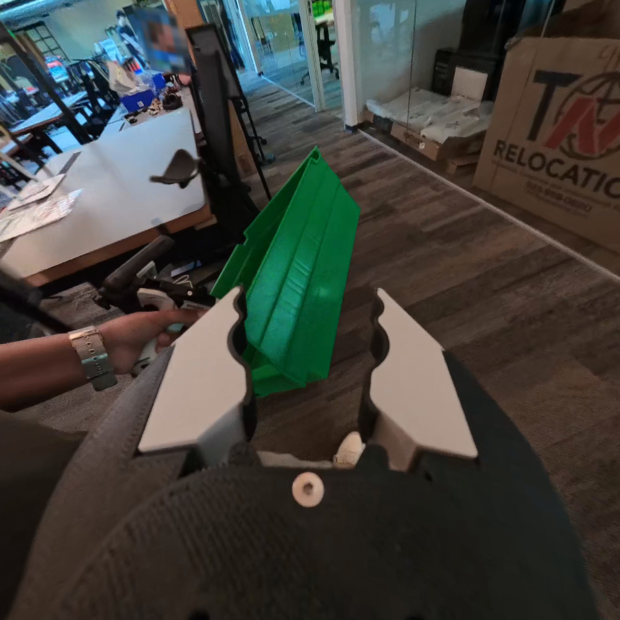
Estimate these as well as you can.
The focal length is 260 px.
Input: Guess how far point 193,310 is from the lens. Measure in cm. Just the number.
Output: 36.3
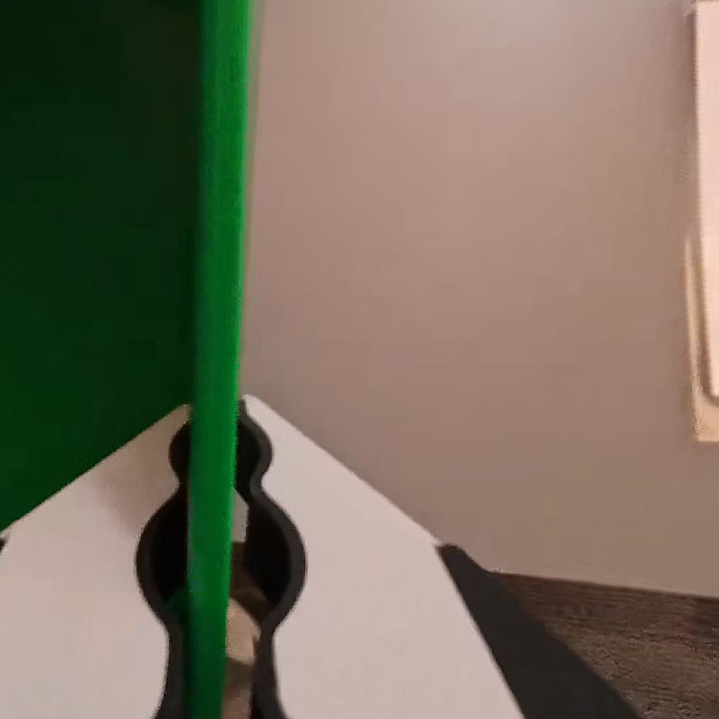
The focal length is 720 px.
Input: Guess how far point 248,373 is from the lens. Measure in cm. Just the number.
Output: 32.9
